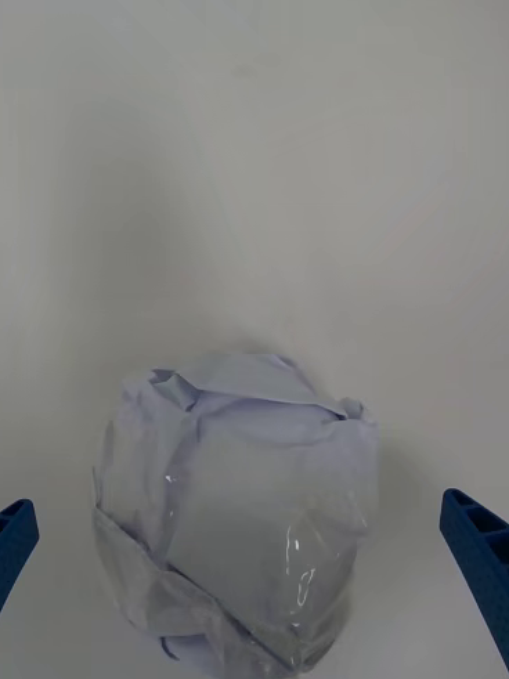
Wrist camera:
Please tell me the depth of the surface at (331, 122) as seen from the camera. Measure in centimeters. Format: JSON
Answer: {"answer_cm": 19.2}
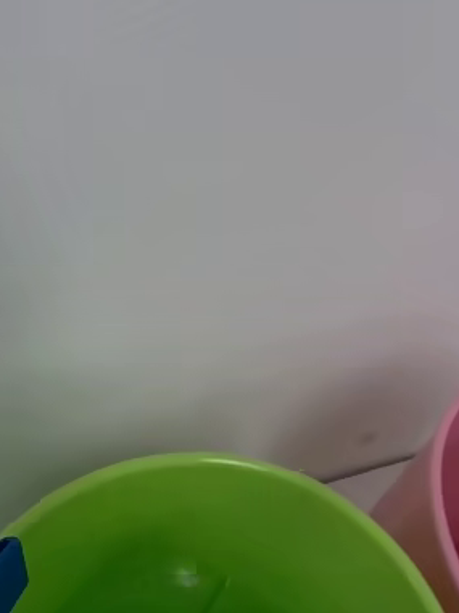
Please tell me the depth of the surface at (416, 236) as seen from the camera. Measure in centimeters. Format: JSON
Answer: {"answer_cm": 29.4}
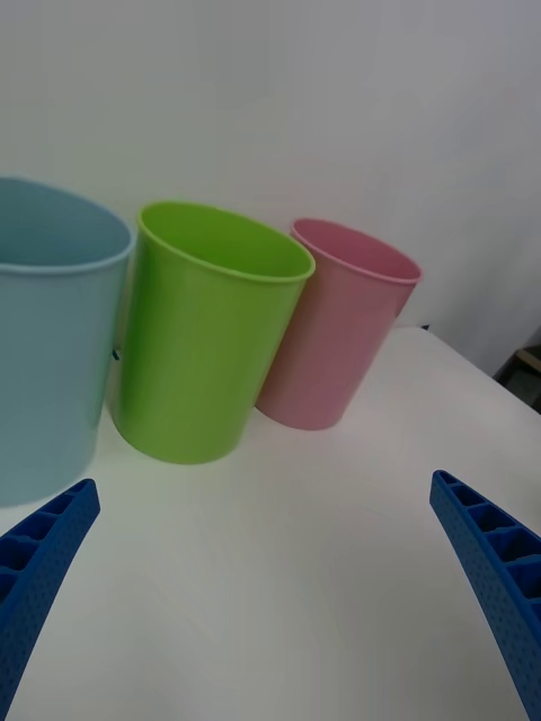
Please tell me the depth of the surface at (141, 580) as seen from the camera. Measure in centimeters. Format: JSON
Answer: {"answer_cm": 34.5}
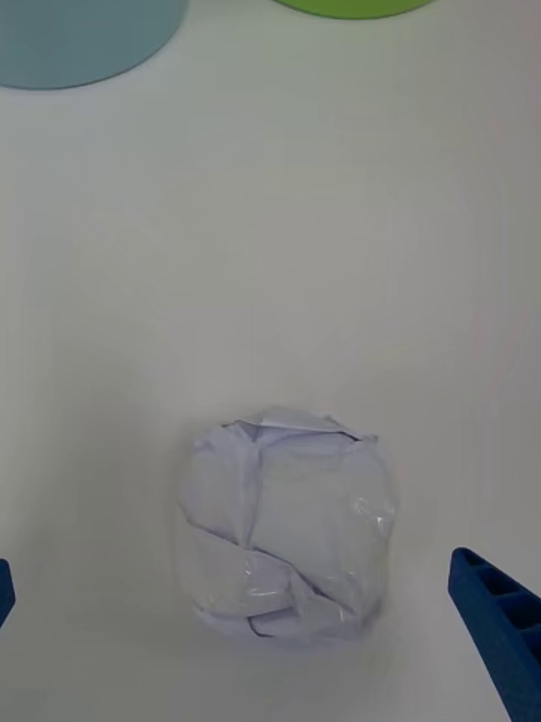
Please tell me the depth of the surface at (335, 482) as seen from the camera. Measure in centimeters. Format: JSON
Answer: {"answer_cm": 17.3}
